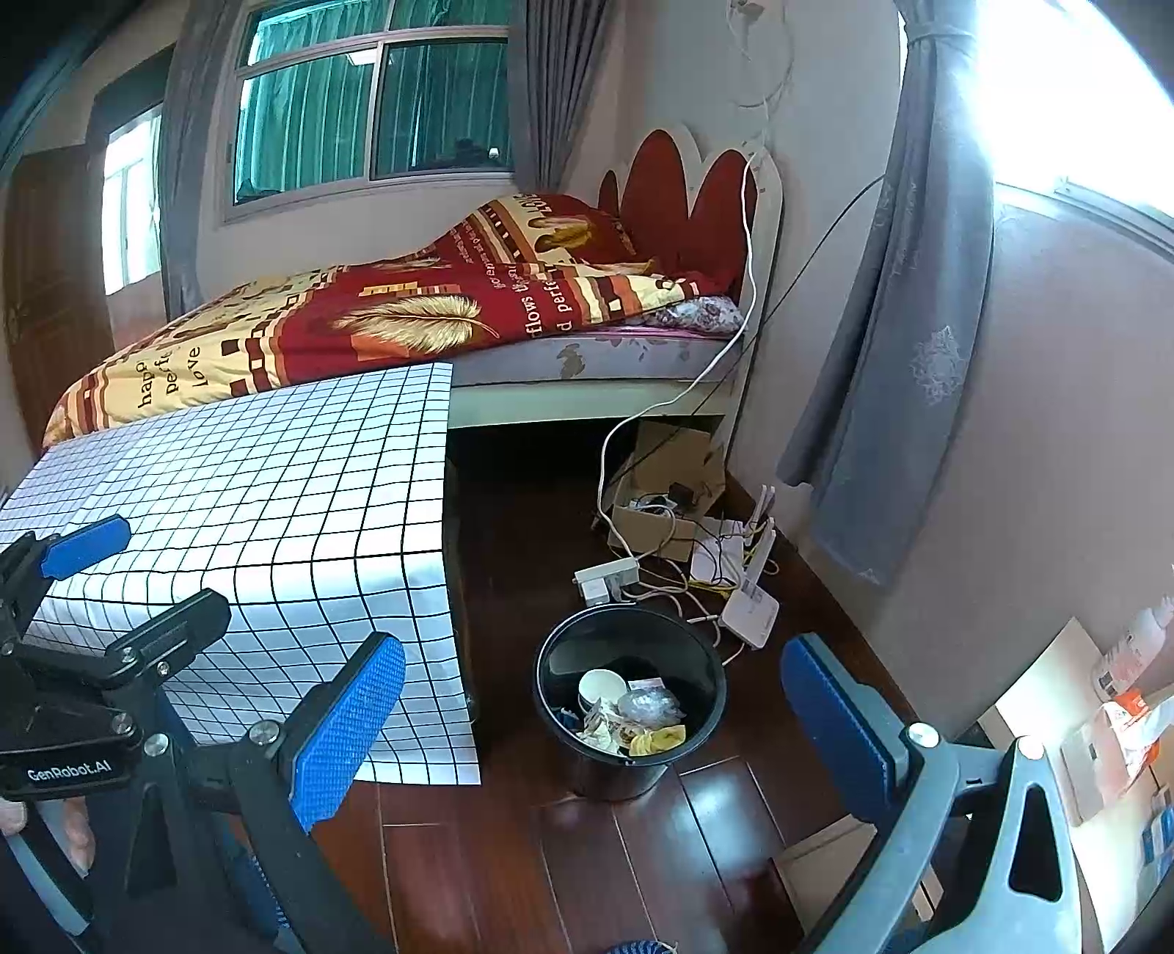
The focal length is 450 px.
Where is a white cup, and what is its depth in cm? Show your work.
Pixel: (602, 687)
Edges: (578, 695), (624, 680)
Span in the image = sqrt((624 - 578)^2 + (695 - 680)^2) = 48 px
Physical span ≈ 7.3 cm
Distance from the camera = focal length * physical span / span in the image = 450 * 7.3 / 48 = 68.4 cm
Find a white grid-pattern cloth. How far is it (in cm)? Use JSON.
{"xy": [257, 500], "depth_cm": 42.6}
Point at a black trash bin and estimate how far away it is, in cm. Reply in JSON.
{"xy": [588, 771], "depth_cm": 51.7}
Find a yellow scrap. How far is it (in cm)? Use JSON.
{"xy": [661, 738], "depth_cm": 55.4}
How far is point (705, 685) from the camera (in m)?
0.549
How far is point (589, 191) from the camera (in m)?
1.870
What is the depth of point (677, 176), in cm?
114.3
